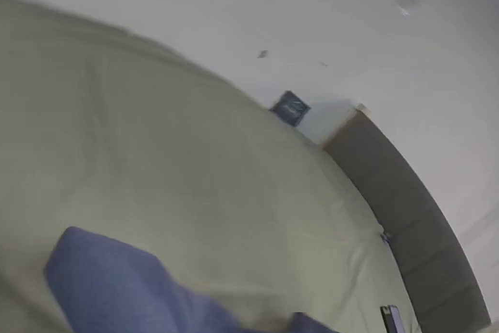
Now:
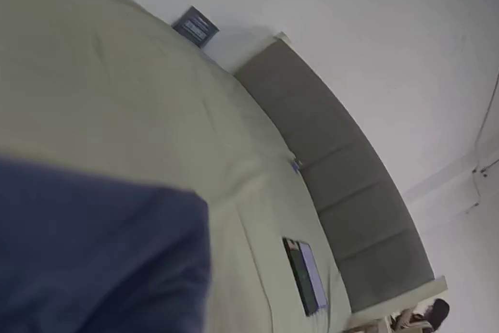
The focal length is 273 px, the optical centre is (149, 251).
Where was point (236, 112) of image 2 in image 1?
[341, 201]
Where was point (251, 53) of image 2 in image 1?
[335, 126]
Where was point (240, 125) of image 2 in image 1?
[346, 215]
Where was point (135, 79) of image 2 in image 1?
[295, 206]
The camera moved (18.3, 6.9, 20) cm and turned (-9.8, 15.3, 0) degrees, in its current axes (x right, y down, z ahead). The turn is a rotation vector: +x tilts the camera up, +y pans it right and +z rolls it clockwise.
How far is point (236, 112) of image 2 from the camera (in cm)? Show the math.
Match in image 1: (341, 201)
Lens distortion: too large to triangulate
Estimated depth ≈ 64.9 cm
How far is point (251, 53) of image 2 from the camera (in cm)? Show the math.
Match in image 1: (335, 126)
Lens distortion: too large to triangulate
Estimated depth ≈ 99.6 cm
